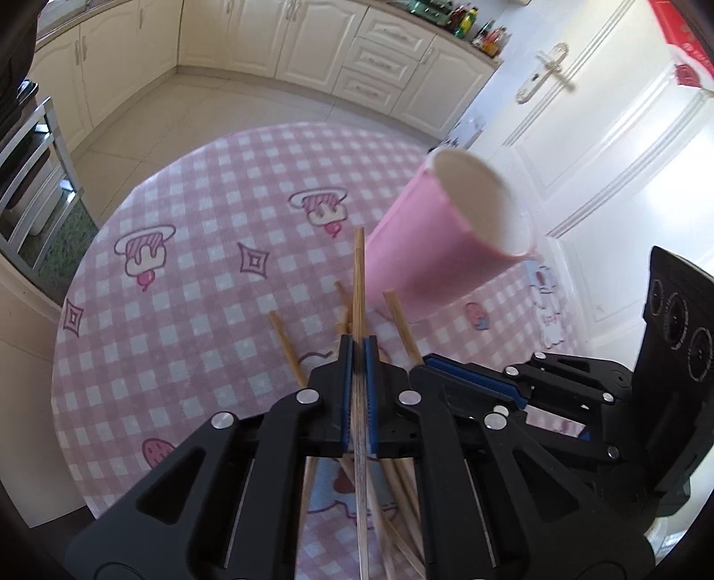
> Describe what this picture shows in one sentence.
A black gripper holds a thin wooden stick above a table with a checked cloth, where more sticks lie near a pink cup.
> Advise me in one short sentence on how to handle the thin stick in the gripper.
Grip it gently and keep it from bending, as a thin wooden stick can snap.
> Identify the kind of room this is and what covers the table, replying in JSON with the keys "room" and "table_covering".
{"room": "kitchen", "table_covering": "pink and white checked cloth with cartoon designs"}
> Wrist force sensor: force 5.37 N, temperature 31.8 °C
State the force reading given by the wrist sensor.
5.37 N
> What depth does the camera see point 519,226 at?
around 14.8 cm
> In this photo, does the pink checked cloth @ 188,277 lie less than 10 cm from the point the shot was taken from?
no
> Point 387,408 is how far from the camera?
around 7.6 cm
